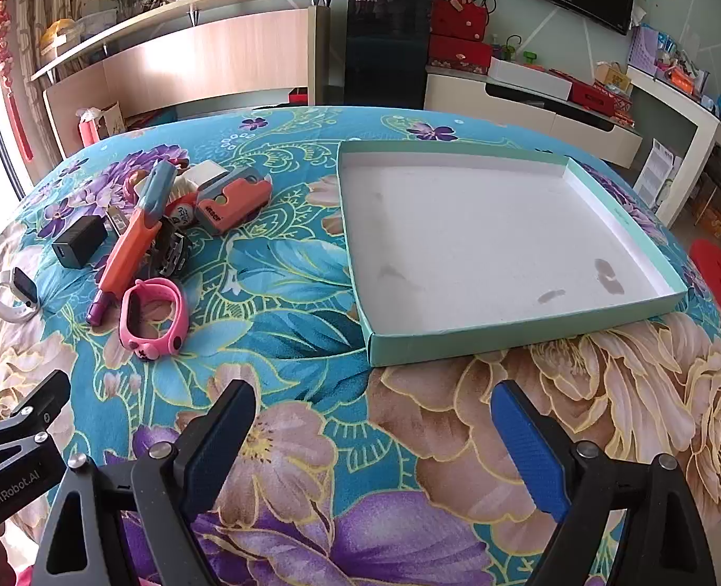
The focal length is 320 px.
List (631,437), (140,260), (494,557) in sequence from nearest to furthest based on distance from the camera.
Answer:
(494,557), (631,437), (140,260)

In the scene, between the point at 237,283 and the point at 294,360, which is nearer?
the point at 294,360

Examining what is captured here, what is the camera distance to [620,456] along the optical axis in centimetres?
12.6

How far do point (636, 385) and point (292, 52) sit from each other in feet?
5.167

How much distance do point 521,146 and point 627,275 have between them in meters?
0.251

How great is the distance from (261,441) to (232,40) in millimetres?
1601

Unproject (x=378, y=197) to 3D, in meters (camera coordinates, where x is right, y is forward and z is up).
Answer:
(0.016, 0.281, 0.086)

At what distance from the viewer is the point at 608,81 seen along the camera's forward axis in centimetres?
114.6

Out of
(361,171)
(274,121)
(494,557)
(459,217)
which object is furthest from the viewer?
(274,121)

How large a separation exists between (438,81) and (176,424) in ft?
4.675

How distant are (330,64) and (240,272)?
155.5 centimetres

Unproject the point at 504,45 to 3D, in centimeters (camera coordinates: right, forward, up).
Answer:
(72.6, 116.8, 127.3)

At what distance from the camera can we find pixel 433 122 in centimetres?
41.1

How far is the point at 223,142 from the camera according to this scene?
0.366m

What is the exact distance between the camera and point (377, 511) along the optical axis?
12.4 centimetres

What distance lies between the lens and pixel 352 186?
292mm

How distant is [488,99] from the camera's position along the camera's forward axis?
1150 millimetres

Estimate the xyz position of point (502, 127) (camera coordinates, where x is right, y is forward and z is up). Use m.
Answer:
(0.221, 0.424, 0.262)

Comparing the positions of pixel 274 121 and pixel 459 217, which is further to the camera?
pixel 274 121

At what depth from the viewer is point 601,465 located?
0.056 metres

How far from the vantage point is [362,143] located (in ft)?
0.993

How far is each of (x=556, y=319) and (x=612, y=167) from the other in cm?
208.7

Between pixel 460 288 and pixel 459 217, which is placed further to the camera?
pixel 459 217
